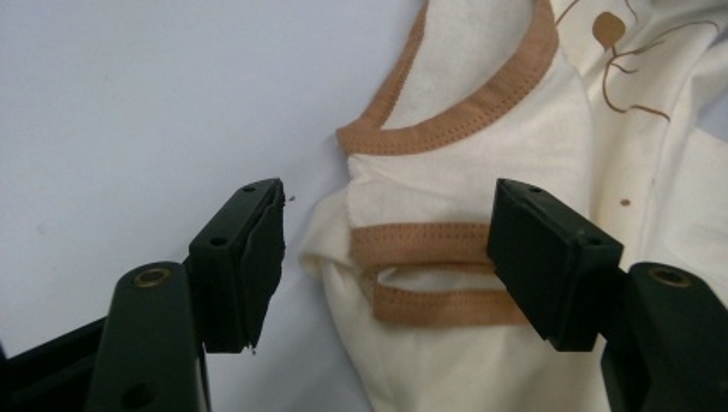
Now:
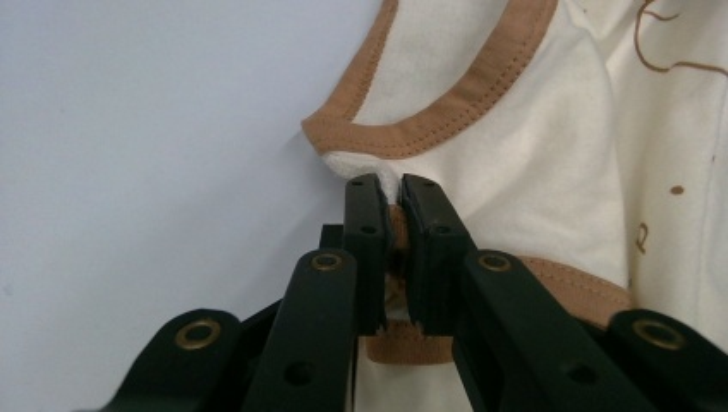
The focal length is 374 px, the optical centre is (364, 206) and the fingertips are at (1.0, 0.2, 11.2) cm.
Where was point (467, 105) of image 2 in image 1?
[481, 113]
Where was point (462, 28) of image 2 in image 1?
[477, 57]
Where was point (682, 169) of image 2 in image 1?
[630, 186]
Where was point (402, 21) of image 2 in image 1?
[426, 48]
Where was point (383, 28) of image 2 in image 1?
[411, 54]
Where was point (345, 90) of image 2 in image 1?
[377, 105]
